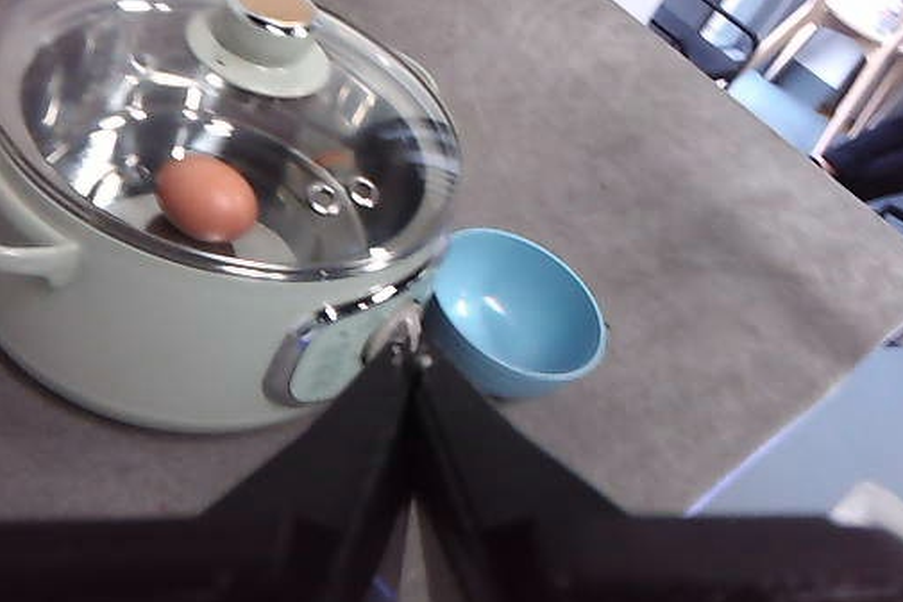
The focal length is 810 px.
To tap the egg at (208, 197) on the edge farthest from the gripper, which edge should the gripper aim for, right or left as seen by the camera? left
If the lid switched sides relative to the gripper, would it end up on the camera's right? yes
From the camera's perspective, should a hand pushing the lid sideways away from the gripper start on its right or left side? right
